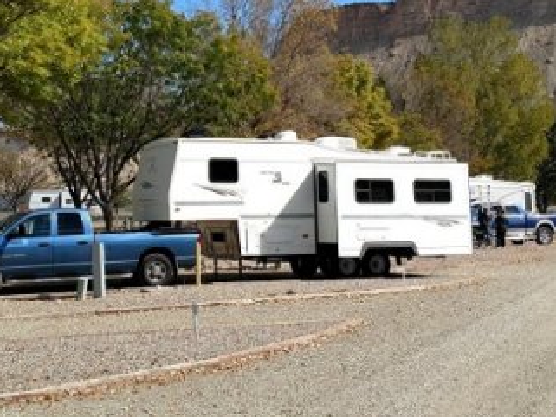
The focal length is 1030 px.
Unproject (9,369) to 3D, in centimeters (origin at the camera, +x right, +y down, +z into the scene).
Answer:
(-277, 166, 1055)

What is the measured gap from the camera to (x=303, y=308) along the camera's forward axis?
1736cm

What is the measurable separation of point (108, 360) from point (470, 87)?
47.8m

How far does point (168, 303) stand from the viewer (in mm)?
18002

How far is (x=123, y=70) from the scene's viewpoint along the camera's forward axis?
1272 inches

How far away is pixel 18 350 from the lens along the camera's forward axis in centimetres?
1198

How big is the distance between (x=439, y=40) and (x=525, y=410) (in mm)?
52186

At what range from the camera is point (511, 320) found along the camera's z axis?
51.1ft

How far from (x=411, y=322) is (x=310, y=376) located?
5.02m

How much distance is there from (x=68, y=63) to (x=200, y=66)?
8520mm

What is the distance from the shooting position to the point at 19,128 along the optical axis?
108 ft

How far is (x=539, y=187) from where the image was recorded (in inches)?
3072

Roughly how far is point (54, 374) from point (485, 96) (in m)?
51.2

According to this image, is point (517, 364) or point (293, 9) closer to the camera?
point (517, 364)

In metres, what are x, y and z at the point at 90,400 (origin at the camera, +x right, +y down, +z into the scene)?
(-1.67, 1.70, 9.19)

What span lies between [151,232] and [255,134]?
1642 centimetres

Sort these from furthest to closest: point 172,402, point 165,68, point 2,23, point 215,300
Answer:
point 165,68 → point 2,23 → point 215,300 → point 172,402

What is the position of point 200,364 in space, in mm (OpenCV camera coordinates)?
(-827, 1624, 10900)

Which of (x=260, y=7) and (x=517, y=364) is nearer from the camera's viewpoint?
(x=517, y=364)

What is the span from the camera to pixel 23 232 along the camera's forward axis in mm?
20330

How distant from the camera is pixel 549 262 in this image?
104 ft

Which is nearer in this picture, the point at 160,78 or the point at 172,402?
the point at 172,402

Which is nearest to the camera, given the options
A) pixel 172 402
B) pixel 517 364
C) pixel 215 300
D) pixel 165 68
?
pixel 172 402
